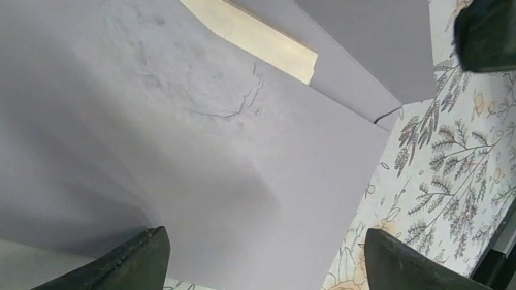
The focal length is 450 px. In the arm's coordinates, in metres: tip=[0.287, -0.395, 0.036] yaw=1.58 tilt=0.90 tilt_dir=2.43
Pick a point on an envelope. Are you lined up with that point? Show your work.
Envelope: pixel (96, 105)
Going straight down, the gripper lands at: (219, 219)
Gap right in the picture ≈ -0.043 m
Gap up in the picture ≈ 0.044 m
Picture right, in the arm's axes = (cos(yaw), sin(yaw)) = (cos(1.58), sin(1.58)) = (-0.009, 1.000)
Picture up, in the arm's axes = (-sin(yaw), cos(yaw)) = (-1.000, -0.009)
Move = gap right · picture right + gap up · picture up = -0.043 · (-0.009, 1.000) + 0.044 · (-1.000, -0.009) = (-0.044, -0.043) m
Target = tip + move = (0.287, -0.395) + (-0.044, -0.043) = (0.243, -0.438) m
Length of the move = √((-0.044)² + (-0.043)²) = 0.062 m
Lined up (within 0.02 m)? 0.062 ≥ 0.02, so no
